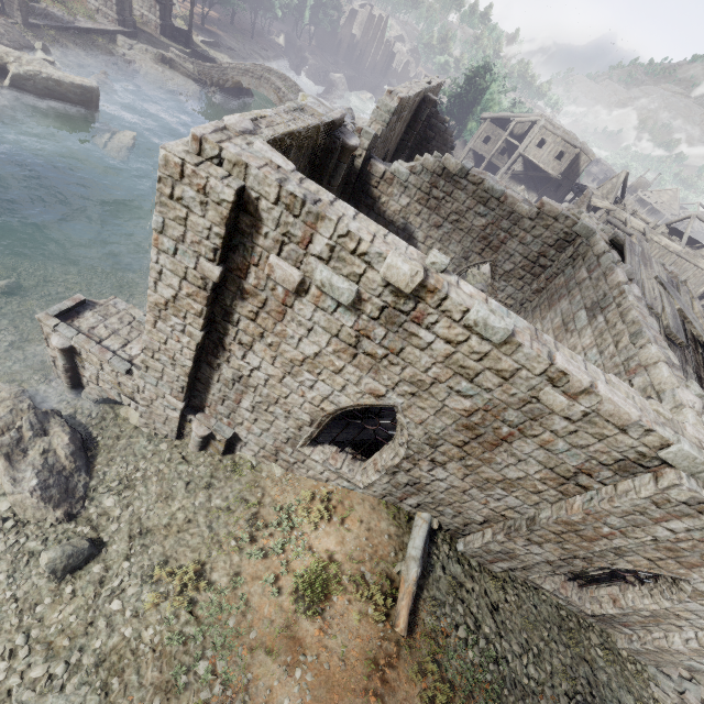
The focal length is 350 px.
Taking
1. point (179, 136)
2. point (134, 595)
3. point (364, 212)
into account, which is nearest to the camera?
point (134, 595)

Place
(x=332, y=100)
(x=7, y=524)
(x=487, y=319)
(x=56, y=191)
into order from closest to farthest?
(x=487, y=319)
(x=7, y=524)
(x=56, y=191)
(x=332, y=100)

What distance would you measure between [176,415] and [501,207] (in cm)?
1311

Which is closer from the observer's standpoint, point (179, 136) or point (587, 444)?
point (587, 444)

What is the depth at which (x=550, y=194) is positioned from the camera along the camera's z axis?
40625 mm

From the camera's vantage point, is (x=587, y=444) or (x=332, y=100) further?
(x=332, y=100)

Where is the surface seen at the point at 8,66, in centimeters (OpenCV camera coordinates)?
(-1987, -1650, 2034)

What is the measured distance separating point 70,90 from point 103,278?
49.7 feet

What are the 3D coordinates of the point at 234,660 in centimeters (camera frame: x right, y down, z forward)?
(-230, 607, 693)

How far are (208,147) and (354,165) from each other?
9544 millimetres

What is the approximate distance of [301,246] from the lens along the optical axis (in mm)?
5758

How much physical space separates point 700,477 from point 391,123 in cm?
1605

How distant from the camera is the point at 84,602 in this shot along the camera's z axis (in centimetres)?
747

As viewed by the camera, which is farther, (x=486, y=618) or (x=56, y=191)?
(x=56, y=191)

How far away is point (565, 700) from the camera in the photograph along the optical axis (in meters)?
8.11

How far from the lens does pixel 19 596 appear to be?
7.39m

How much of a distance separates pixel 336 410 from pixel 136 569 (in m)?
5.82

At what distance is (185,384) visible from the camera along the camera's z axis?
8.71 meters

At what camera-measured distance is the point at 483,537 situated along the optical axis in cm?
898

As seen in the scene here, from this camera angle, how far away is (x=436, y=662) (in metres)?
7.32

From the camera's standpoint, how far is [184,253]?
6.25m

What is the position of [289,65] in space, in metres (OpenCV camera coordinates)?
(-11.27, -51.97, 63.84)

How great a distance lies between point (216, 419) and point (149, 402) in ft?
6.41
